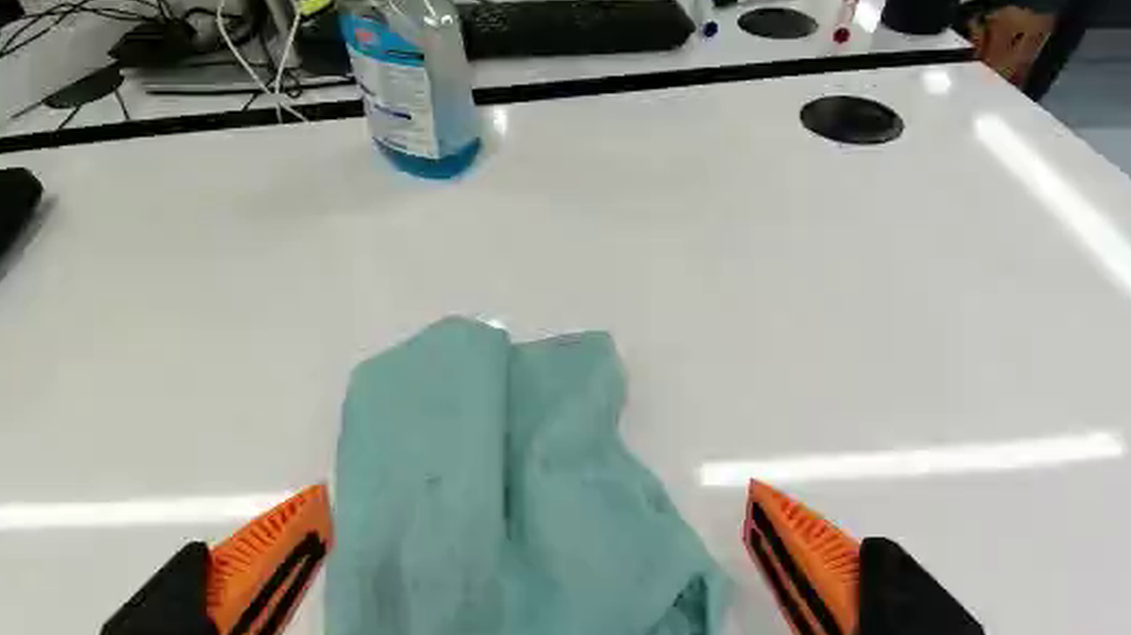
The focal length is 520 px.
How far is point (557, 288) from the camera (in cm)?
37.6
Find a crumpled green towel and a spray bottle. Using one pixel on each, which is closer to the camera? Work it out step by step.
Crumpled green towel: at (499, 603), depth ~ 21.5 cm
Spray bottle: at (401, 61), depth ~ 39.2 cm
Comparison: 21.5 < 39.2
Closer: crumpled green towel
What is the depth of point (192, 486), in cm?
29.4
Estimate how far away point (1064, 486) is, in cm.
26.6
